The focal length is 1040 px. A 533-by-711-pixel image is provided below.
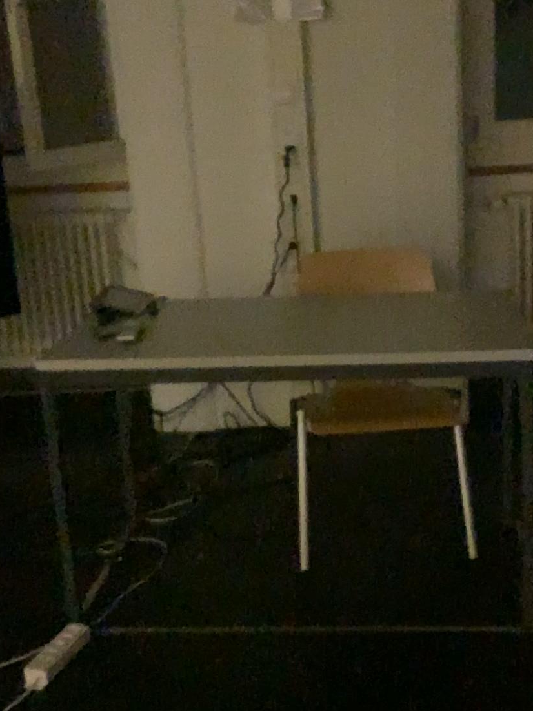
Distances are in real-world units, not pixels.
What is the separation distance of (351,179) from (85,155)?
1.19 meters

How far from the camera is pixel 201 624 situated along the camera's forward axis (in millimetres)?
2723

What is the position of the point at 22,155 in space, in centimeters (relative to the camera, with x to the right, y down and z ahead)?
(-101, -83, 434)

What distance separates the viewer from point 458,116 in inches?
142

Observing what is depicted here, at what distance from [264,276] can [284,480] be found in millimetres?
750

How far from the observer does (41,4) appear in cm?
414

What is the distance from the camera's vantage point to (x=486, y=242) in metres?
4.22

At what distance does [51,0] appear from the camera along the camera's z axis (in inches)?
163

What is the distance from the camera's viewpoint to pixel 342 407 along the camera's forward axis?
2.93 metres

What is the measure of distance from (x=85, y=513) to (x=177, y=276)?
0.95 metres

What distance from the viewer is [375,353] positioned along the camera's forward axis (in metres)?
2.50

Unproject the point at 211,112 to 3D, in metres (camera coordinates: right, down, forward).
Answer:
(-0.20, -0.87, 3.70)

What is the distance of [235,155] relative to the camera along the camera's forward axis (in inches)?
147

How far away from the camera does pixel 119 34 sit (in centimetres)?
363

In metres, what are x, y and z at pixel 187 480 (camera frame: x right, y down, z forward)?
(-0.27, 0.43, 3.62)
